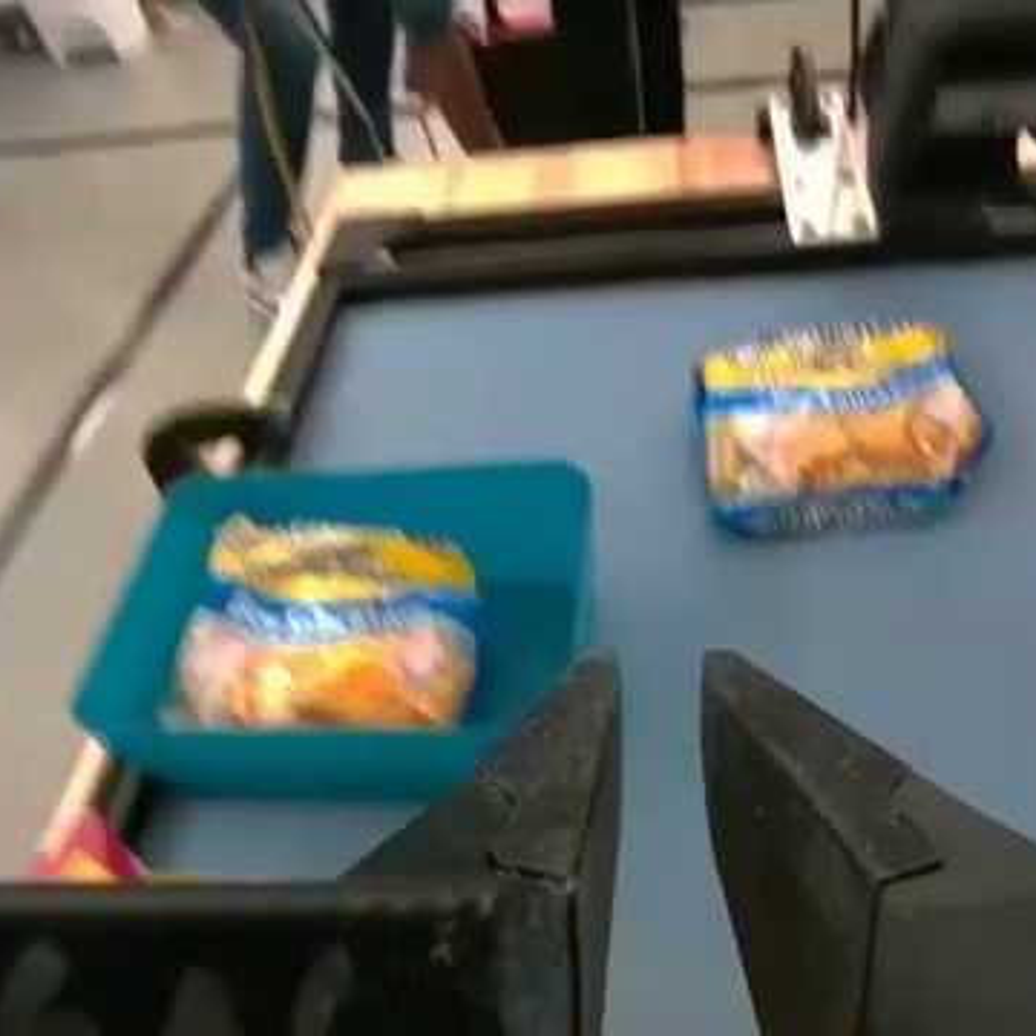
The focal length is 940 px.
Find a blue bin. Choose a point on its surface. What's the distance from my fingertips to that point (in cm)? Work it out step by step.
Where the fingertips would meet: at (661, 689), depth: about 11.0 cm
Blue bin: at (513, 507), depth: about 39.1 cm
Ahead = object depth - fingertip depth = 39.1 - 11.0 = 28.1 cm
Right of the fingertips: about -3.6 cm
Down from the fingertips: about -2.7 cm
Total distance = sqrt(ahead^2 + right^2 + down^2) = sqrt(28.1^2 + (-3.6)^2 + (-2.7)^2) = 28.5 cm
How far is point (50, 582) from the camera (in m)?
1.64
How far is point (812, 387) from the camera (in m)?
0.44
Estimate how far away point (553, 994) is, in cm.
4.8
